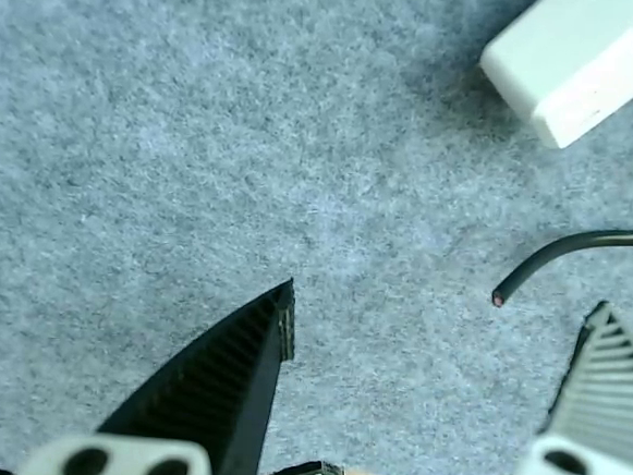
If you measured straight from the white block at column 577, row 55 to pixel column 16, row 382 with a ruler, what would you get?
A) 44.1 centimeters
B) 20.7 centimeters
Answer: B
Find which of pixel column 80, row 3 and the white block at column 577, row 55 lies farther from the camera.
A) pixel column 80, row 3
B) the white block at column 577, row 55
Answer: A
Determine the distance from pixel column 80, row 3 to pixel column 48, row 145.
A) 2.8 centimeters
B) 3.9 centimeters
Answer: B
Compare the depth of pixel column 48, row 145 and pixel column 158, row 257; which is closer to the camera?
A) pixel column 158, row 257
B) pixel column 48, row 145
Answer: B
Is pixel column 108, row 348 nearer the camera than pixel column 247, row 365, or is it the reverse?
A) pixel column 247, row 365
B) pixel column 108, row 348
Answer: A
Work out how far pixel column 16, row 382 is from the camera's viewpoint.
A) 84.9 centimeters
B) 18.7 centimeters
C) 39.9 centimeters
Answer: B
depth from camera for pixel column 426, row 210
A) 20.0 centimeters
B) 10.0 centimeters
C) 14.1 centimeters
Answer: C
